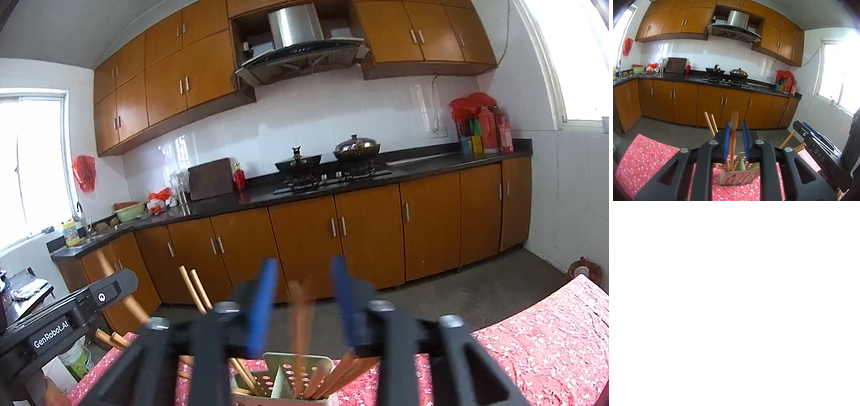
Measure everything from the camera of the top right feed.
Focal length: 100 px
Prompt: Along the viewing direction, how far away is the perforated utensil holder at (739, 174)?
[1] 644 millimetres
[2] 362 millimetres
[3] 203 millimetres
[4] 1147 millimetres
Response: 3

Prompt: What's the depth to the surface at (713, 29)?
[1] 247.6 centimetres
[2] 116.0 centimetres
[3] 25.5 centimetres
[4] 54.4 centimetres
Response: 2

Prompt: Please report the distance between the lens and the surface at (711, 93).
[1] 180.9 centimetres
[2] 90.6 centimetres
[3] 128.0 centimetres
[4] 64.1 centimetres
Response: 3

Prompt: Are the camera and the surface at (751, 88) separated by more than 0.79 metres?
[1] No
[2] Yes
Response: 2

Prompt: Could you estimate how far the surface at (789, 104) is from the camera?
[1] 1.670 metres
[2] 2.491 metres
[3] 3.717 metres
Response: 1

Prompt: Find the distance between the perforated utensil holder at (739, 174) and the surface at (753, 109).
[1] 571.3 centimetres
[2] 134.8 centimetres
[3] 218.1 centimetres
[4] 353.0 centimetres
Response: 2

